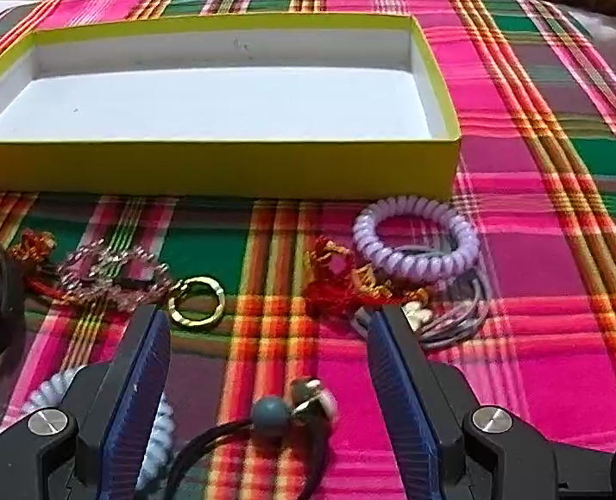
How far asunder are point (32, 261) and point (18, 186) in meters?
0.065

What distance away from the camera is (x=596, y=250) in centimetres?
21.5

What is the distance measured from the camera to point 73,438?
74mm

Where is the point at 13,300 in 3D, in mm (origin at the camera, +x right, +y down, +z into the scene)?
(-108, 21, 174)

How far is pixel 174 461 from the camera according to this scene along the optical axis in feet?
0.501

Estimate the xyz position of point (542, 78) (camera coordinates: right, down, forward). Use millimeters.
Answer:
(162, -112, 324)

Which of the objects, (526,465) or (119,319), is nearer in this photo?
(526,465)

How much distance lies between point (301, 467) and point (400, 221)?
11.8cm

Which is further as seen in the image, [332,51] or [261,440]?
[332,51]

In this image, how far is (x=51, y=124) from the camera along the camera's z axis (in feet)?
0.948

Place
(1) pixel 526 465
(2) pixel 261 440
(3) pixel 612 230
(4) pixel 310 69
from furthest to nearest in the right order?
1. (4) pixel 310 69
2. (3) pixel 612 230
3. (2) pixel 261 440
4. (1) pixel 526 465

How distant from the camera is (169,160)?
0.736ft

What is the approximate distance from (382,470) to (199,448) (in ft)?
0.185

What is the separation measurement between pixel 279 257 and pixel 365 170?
52 millimetres

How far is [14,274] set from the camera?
18.0 cm

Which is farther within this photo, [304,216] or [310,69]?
[310,69]

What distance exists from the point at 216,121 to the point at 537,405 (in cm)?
21.5

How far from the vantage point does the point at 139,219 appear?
0.233 metres

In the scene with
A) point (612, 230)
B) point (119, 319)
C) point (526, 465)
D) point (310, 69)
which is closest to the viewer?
point (526, 465)

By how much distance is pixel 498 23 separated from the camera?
38.6 centimetres

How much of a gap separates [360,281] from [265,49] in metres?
0.204

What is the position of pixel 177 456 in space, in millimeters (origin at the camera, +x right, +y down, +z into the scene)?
(-39, 65, 153)

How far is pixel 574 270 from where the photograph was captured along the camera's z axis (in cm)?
20.7
